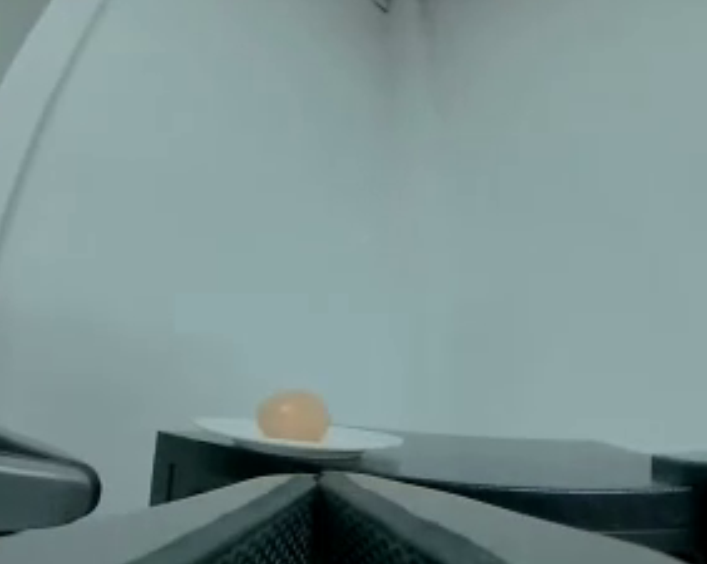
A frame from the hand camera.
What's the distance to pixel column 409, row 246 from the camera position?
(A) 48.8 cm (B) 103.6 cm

B

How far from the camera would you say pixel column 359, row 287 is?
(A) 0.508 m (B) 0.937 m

B

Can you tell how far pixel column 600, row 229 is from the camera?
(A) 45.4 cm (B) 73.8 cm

B

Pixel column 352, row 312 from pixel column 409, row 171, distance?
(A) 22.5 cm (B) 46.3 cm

B

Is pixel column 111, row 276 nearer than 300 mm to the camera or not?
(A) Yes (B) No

B

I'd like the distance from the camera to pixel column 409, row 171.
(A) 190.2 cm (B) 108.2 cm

B

